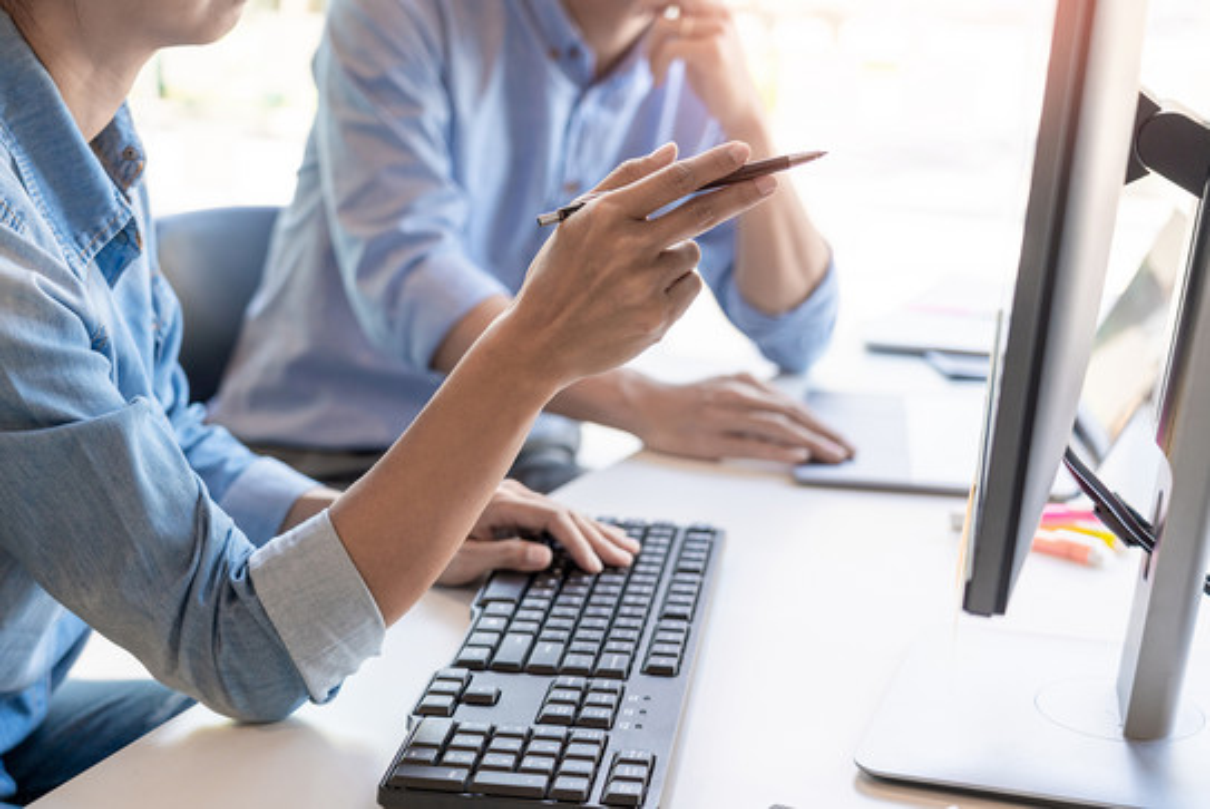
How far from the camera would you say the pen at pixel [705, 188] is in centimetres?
102.4 cm
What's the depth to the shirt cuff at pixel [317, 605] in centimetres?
102.6 cm
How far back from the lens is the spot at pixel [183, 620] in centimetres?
101.4 cm
